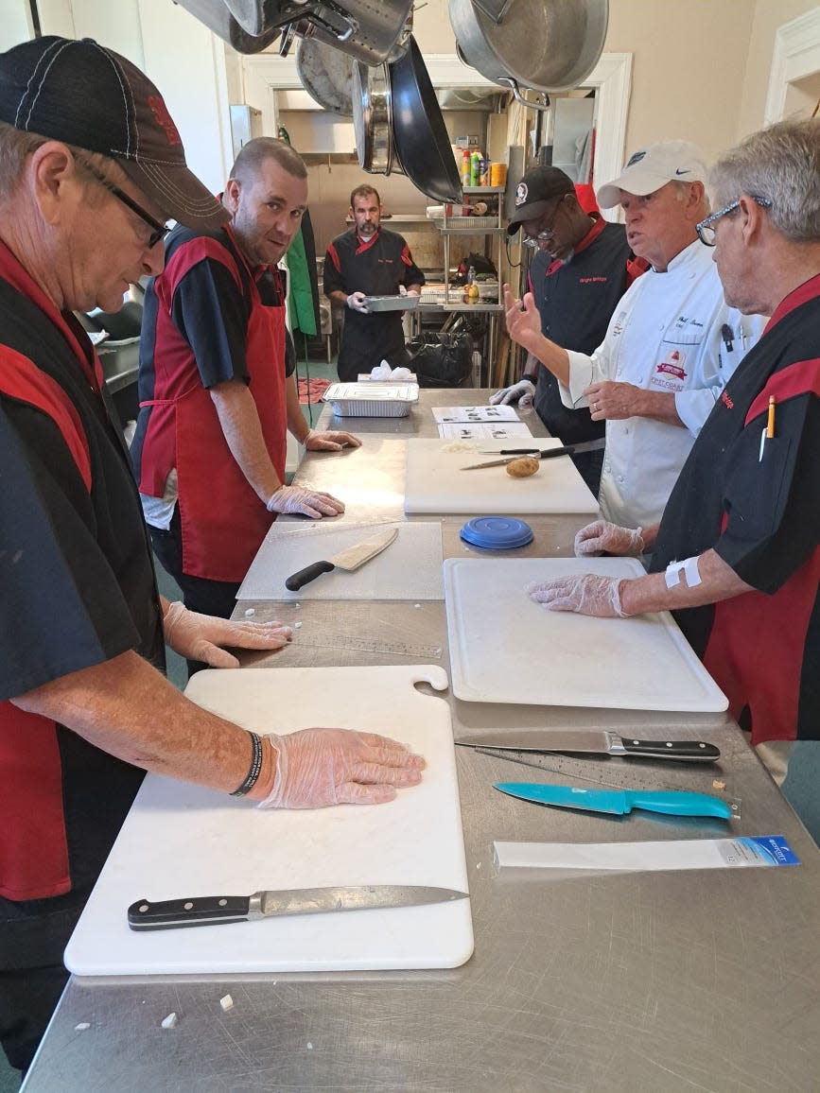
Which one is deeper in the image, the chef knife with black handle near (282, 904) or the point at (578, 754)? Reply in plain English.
The point at (578, 754) is deeper.
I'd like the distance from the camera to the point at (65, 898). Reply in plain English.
I'd estimate 1067 mm.
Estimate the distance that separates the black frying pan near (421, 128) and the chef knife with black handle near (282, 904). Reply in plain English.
Looks like 1304 mm.
